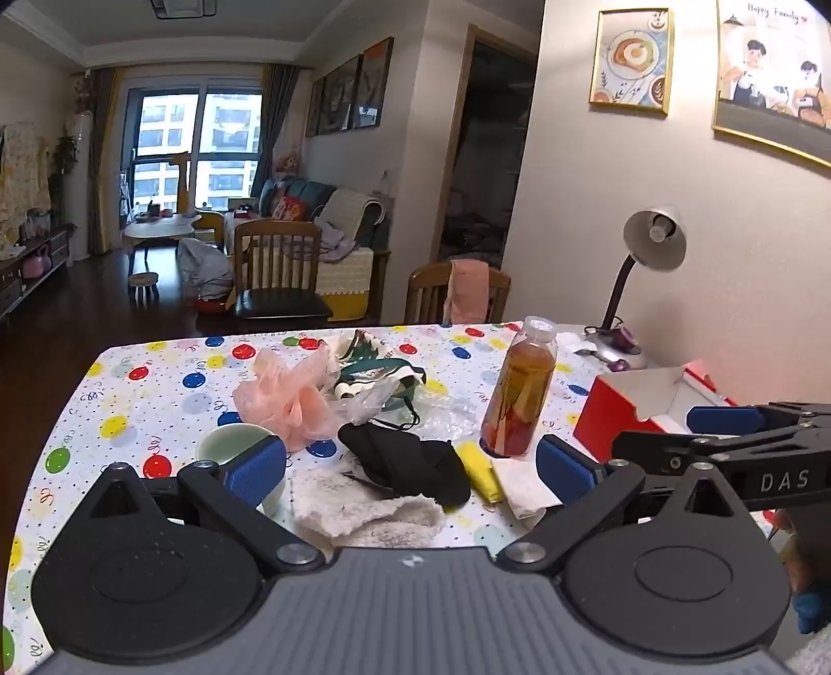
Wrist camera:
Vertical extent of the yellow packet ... 2.5 centimeters
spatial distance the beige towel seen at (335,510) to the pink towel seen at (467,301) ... 109.4 centimeters
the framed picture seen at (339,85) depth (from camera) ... 278.2 centimeters
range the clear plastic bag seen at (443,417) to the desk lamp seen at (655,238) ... 54.3 centimeters
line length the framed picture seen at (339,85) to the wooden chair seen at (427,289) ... 260.7 centimeters
